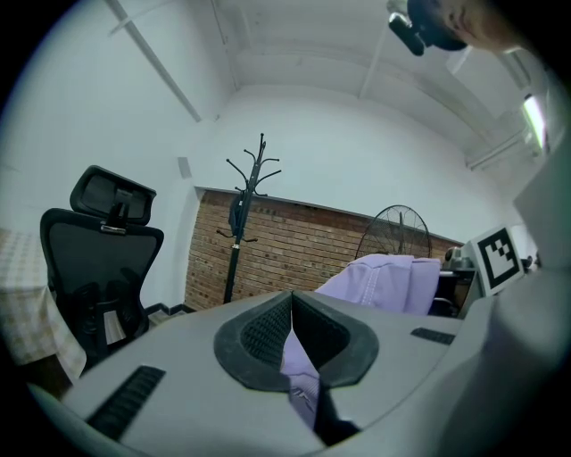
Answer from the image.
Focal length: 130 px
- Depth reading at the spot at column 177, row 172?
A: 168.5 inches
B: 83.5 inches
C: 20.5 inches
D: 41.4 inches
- D
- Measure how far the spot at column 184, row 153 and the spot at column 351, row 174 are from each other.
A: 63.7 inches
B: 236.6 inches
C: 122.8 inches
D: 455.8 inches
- A
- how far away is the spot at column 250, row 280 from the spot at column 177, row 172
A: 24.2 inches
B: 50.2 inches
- B
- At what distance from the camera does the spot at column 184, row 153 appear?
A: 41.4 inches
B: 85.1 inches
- A
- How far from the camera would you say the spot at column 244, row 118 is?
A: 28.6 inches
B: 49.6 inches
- B
